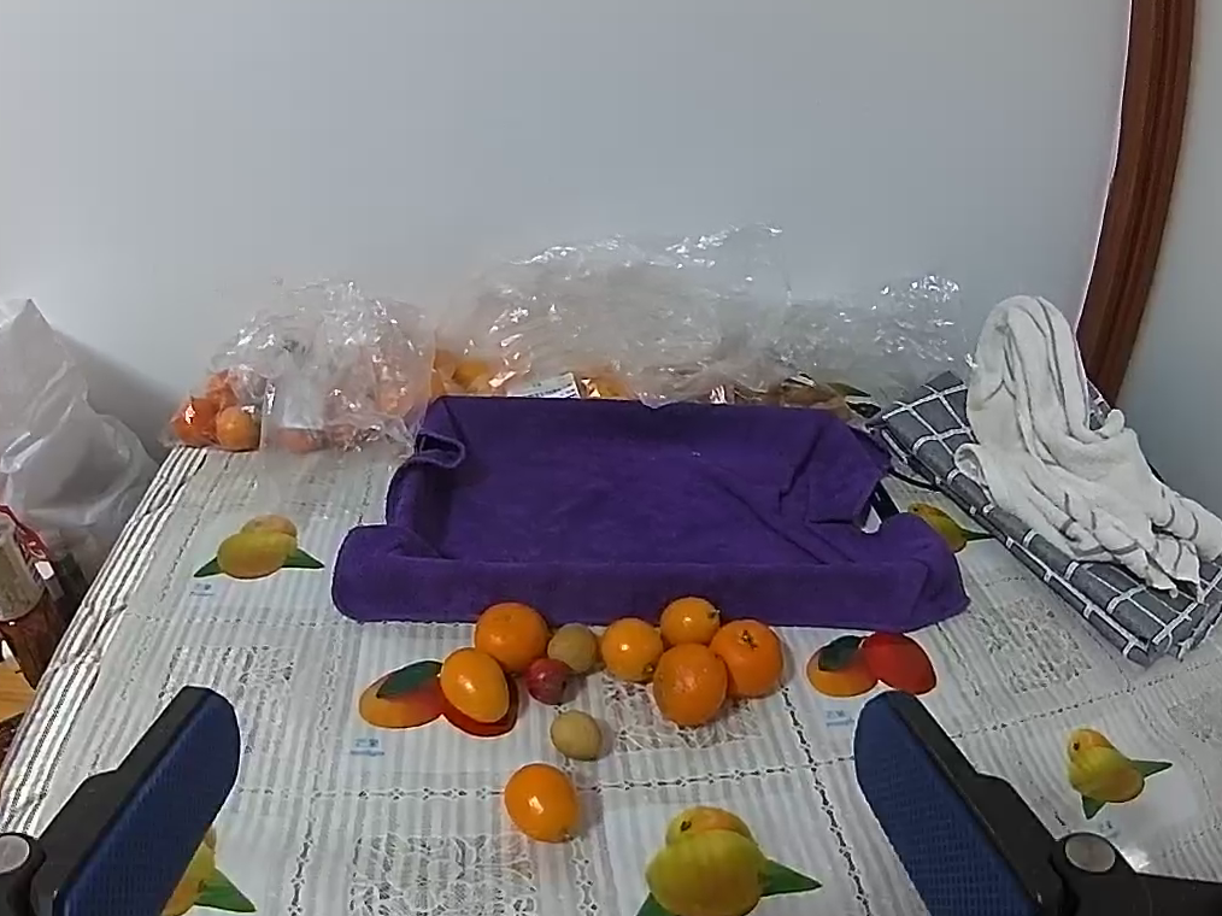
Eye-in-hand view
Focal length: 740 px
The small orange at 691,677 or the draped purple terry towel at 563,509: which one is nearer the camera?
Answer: The small orange is closer.
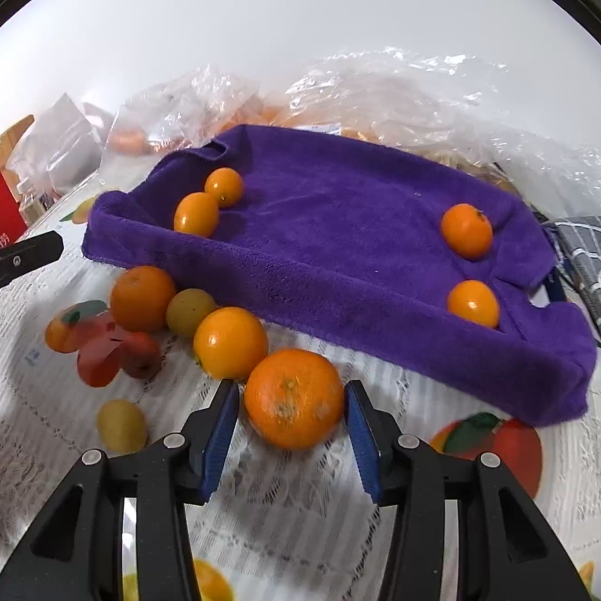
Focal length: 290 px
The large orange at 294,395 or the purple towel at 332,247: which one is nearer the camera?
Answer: The large orange is closer.
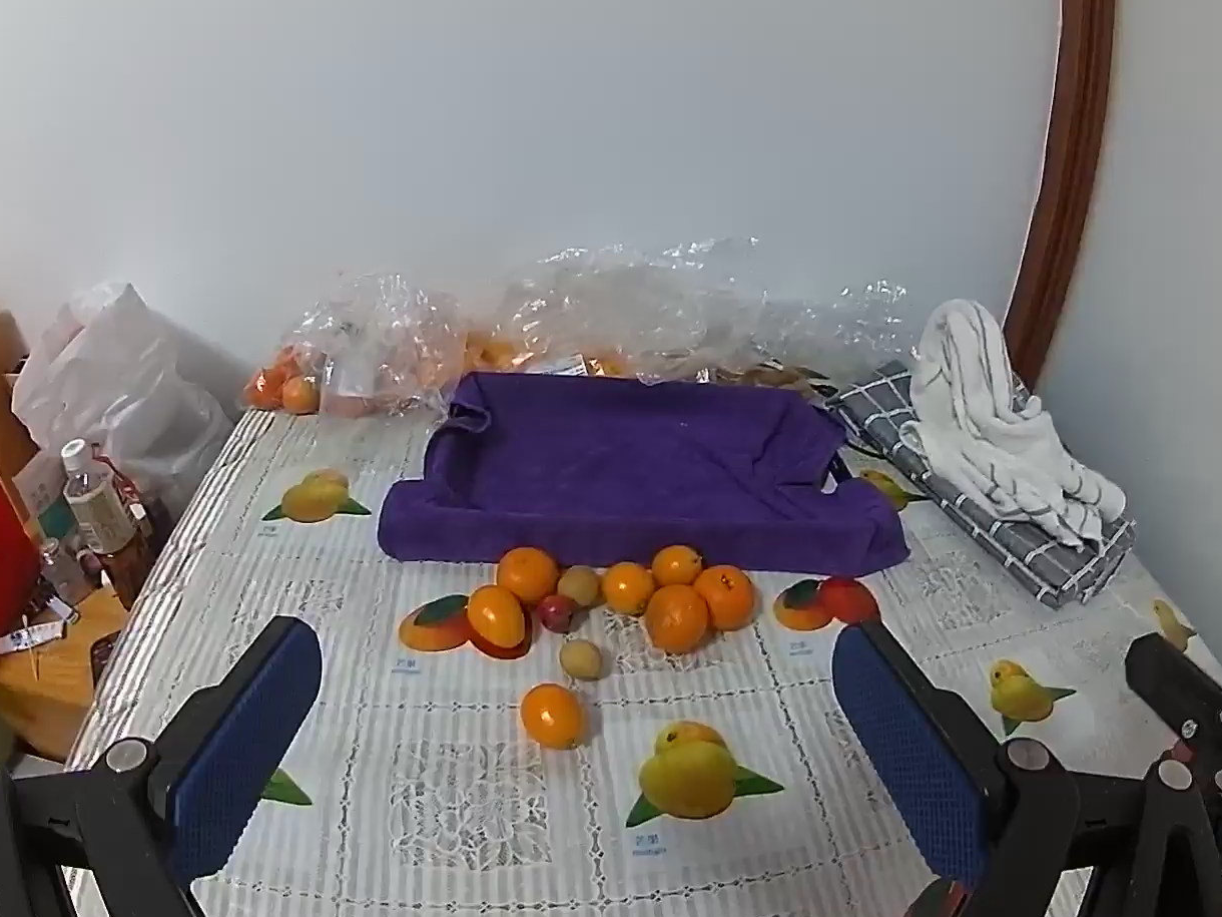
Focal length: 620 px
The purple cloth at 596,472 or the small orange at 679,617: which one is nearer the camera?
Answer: The small orange is closer.
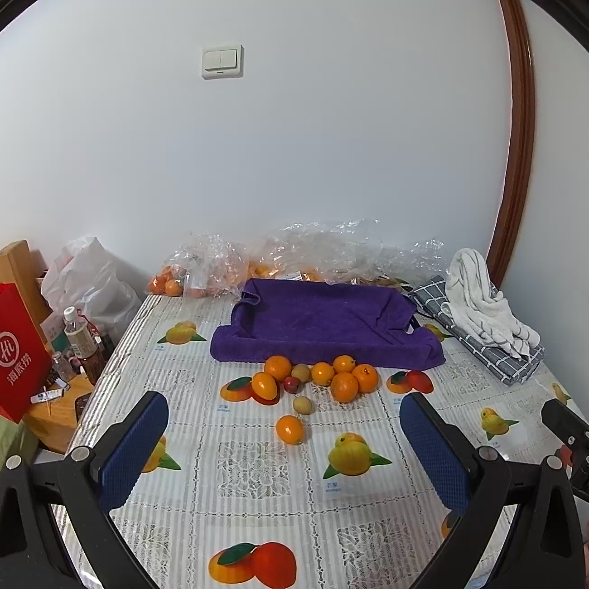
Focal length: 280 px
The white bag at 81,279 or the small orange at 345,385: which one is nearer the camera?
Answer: The small orange is closer.
